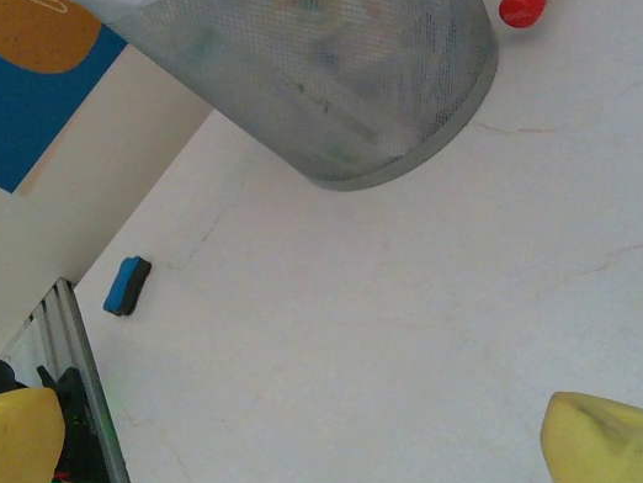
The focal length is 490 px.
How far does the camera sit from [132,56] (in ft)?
2.135

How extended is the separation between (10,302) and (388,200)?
0.609 m

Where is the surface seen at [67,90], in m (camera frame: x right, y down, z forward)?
(-0.339, -0.201, 0.623)

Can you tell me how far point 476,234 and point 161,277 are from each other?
358 mm

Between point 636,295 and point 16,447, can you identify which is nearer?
point 16,447

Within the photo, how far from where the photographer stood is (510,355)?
0.278 meters

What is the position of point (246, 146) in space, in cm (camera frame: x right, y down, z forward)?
(-8.9, -11.4, 57.3)

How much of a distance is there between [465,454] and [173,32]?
287mm

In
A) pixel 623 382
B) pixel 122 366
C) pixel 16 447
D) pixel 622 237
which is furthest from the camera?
pixel 122 366

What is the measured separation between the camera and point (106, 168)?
0.689m

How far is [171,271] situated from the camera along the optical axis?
1.755 feet

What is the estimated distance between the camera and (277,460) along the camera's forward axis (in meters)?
0.333

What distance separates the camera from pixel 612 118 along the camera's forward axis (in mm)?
312

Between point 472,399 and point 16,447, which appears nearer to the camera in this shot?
point 16,447

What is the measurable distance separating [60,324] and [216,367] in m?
0.346

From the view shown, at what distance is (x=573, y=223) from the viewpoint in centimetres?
29.4

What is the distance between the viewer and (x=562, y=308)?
0.274 m

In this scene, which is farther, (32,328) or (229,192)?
(32,328)

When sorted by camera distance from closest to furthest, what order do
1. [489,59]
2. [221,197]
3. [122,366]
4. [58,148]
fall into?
[489,59], [122,366], [221,197], [58,148]

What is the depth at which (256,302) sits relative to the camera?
42.6 centimetres

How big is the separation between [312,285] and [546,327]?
7.10 inches

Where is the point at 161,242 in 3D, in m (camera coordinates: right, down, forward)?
(-0.195, 0.001, 0.582)

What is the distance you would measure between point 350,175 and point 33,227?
0.508 metres
